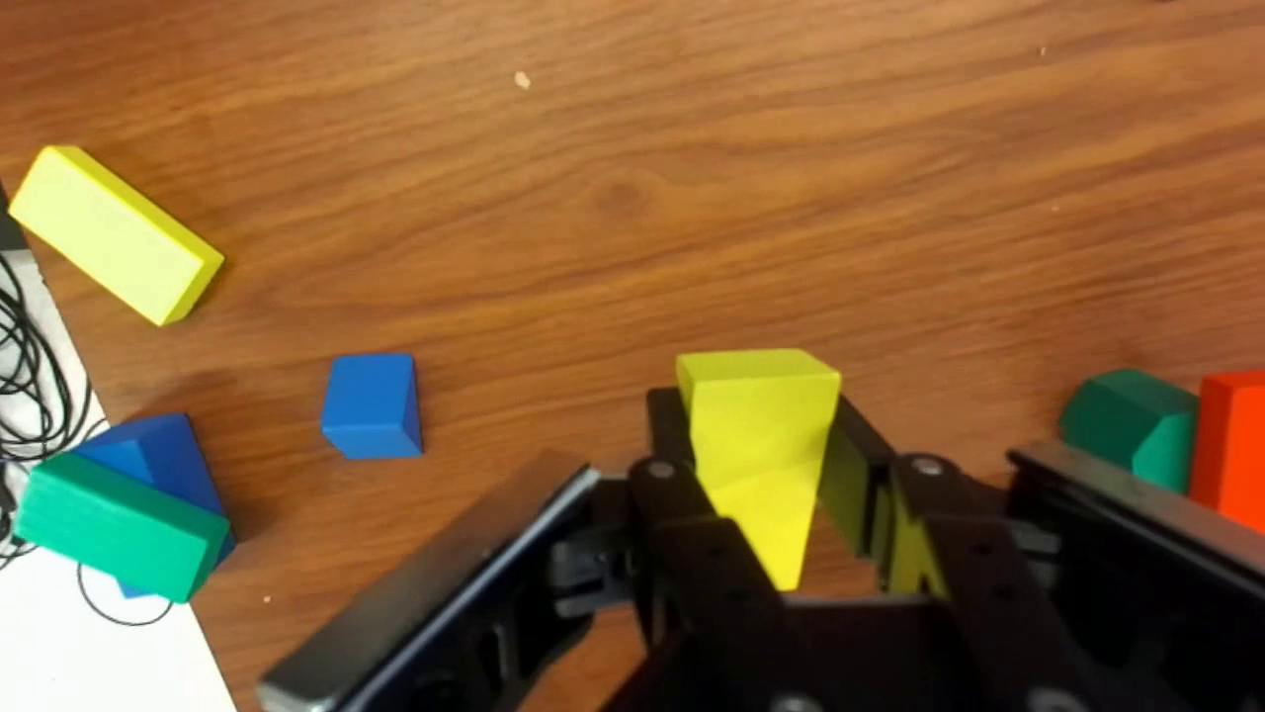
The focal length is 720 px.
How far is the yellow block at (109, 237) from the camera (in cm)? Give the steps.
True size: about 3.3 cm
Edges: (85, 271), (141, 195)
Size in the image = sqrt((141 - 85)^2 + (271 - 195)^2) = 94 px
Distance = focal length * true size / size in the image = 720 * 3.3 / 94 = 25.3 cm
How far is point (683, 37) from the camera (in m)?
0.237
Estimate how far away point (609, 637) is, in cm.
11.7
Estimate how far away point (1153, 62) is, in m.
0.232
